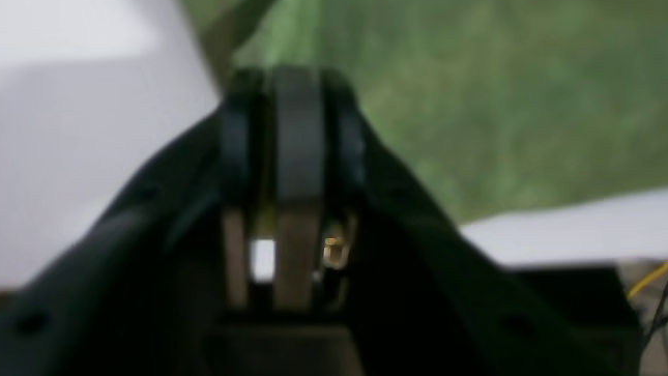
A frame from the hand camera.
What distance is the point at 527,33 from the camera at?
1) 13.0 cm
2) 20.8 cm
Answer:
1
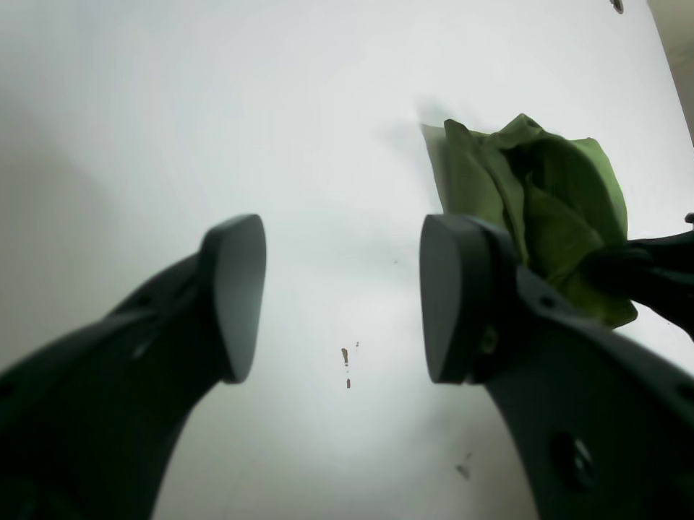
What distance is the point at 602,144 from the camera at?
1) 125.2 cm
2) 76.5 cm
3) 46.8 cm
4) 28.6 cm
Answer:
3
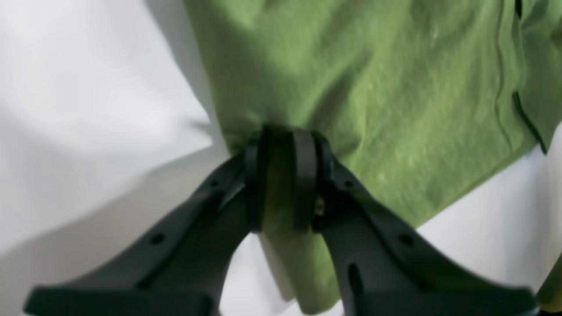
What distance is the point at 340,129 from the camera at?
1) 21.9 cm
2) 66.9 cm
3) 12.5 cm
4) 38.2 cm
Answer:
3
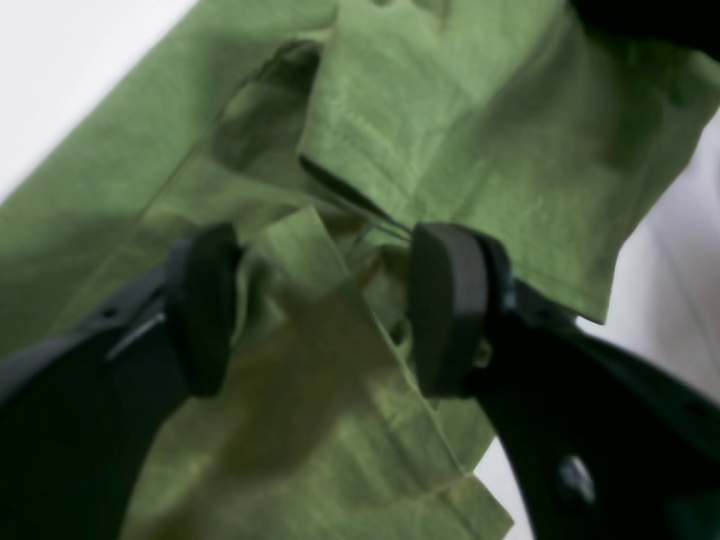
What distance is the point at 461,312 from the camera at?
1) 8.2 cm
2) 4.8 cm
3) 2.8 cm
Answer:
1
